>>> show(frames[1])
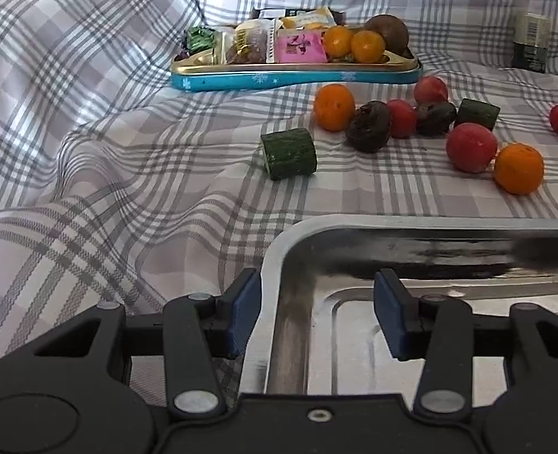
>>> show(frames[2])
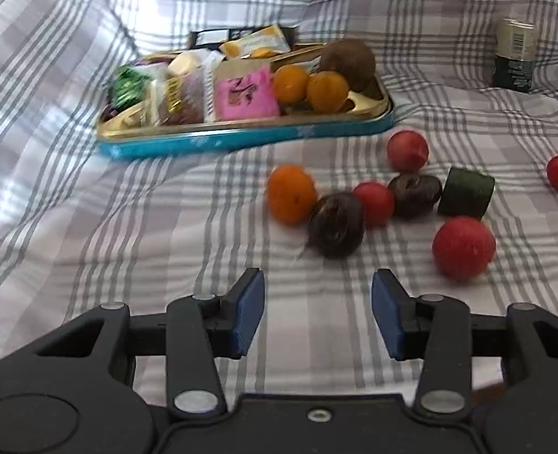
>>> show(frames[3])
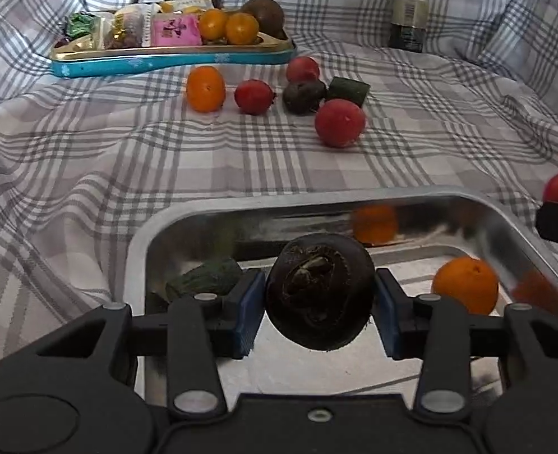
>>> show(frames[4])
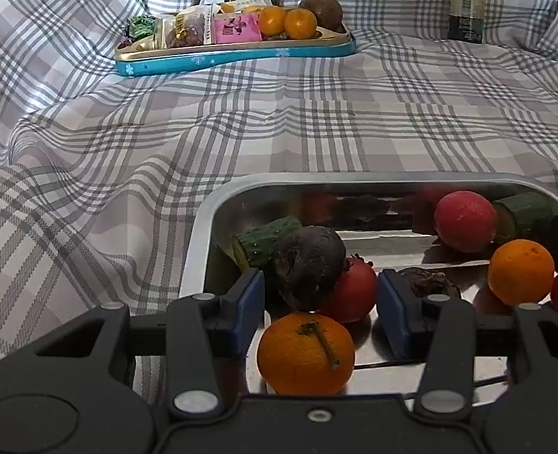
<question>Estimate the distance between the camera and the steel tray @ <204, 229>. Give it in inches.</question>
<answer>9 inches.</answer>
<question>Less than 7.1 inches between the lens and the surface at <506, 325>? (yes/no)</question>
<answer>Yes.</answer>
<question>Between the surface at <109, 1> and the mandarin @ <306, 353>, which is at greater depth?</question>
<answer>The surface at <109, 1>.</answer>
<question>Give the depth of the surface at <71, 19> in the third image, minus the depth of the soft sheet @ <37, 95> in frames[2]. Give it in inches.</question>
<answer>4 inches.</answer>
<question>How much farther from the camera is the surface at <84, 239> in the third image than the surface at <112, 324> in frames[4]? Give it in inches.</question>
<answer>6 inches.</answer>
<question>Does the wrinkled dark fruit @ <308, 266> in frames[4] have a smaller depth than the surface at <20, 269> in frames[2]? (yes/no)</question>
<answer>Yes.</answer>
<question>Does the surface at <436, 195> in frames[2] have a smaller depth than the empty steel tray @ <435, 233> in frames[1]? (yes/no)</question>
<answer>No.</answer>
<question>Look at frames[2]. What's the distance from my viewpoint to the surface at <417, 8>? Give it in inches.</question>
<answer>18 inches.</answer>
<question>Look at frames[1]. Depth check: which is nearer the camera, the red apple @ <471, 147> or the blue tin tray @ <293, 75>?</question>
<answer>The red apple.</answer>
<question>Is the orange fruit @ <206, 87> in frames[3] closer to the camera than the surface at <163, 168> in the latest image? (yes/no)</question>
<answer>No.</answer>
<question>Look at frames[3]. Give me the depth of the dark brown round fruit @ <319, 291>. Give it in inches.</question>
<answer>5 inches.</answer>
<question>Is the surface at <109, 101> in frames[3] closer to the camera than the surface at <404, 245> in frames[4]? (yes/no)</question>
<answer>No.</answer>
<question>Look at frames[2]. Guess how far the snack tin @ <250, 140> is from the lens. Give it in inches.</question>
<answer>15 inches.</answer>
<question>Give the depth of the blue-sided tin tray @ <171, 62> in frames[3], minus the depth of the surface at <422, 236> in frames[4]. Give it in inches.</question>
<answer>7 inches.</answer>
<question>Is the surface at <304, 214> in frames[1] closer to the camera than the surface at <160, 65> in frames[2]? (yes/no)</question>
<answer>Yes.</answer>
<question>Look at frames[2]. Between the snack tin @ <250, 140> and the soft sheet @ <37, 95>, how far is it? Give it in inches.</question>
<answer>9 inches.</answer>
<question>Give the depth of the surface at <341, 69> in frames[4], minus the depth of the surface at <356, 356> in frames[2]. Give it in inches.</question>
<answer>8 inches.</answer>
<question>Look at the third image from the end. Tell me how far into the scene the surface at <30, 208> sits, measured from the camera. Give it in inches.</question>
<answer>14 inches.</answer>
